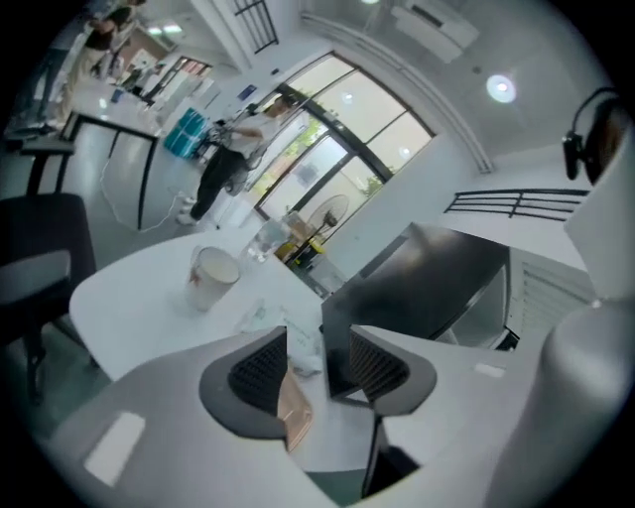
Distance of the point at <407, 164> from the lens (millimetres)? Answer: Maybe 2507 mm.
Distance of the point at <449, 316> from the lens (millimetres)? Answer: Maybe 201 mm.
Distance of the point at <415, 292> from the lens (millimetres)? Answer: Maybe 300 mm.
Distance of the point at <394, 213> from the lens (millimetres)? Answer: Maybe 2731 mm.
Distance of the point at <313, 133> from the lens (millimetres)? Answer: Maybe 2750 mm.
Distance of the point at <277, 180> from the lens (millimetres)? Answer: Maybe 3046 mm.
